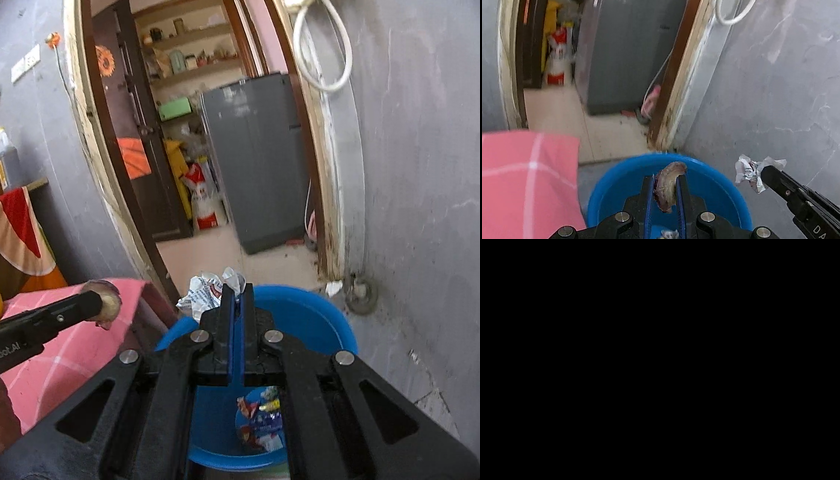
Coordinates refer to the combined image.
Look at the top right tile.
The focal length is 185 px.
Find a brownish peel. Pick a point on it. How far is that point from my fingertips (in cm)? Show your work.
Where the fingertips would meet: at (661, 182), depth: about 13.1 cm
Brownish peel: at (669, 184), depth: about 11.0 cm
Ahead = object depth - fingertip depth = 11.0 - 13.1 = -2.1 cm
Right of the fingertips: about 0.5 cm
Down from the fingertips: about -0.4 cm
Distance = sqrt(ahead^2 + right^2 + down^2) = sqrt((-2.1)^2 + 0.5^2 + (-0.4)^2) = 2.2 cm
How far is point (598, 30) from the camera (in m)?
0.773
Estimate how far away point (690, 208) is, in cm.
8.0
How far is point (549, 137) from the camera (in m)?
0.211
